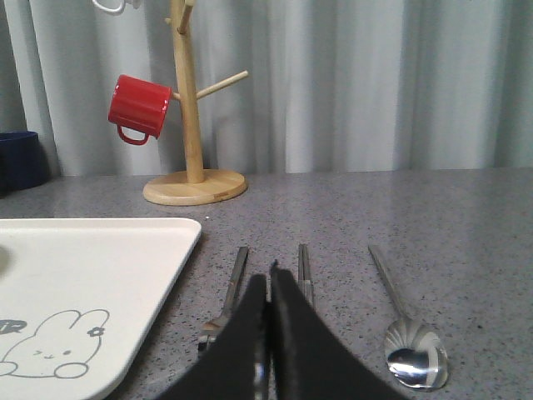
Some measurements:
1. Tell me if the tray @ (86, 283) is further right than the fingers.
no
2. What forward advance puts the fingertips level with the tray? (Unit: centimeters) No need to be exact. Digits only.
20
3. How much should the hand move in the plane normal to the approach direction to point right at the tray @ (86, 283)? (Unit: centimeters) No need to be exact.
left 16, then down 13
